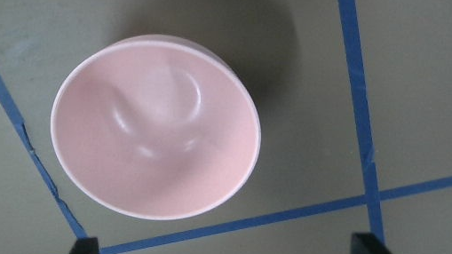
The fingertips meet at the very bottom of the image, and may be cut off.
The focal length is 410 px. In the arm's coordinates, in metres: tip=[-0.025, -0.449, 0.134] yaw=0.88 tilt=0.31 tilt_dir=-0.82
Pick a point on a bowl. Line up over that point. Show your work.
Bowl: at (155, 130)
Going straight down, the gripper lands at: (218, 114)
Error right in the picture ≈ -0.044 m
Error up in the picture ≈ -0.021 m
Picture right, in the arm's axes = (cos(yaw), sin(yaw)) = (cos(0.88), sin(0.88)) = (0.637, 0.771)
Picture up, in the arm's axes = (-sin(yaw), cos(yaw)) = (-0.771, 0.637)
Move = error right * picture right + error up * picture up = -0.044 * (0.637, 0.771) + (-0.021) * (-0.771, 0.637) = (-0.012, -0.047) m
New position = tip + move = (-0.025, -0.449) + (-0.012, -0.047) = (-0.037, -0.496) m
Distance to move = sqrt((-0.012)^2 + (-0.047)^2) = 0.049 m
Lined up already (within 0.02 m)? 0.049 >= 0.02, so no
